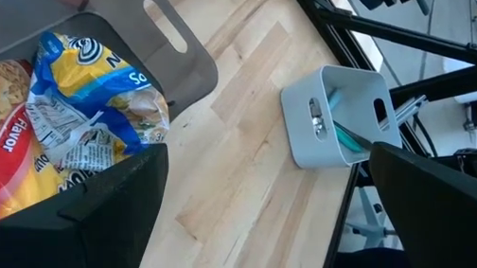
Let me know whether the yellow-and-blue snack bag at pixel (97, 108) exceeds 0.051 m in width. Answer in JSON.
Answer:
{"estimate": true}
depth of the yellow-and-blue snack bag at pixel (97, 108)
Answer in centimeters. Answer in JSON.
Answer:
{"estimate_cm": 18.6}
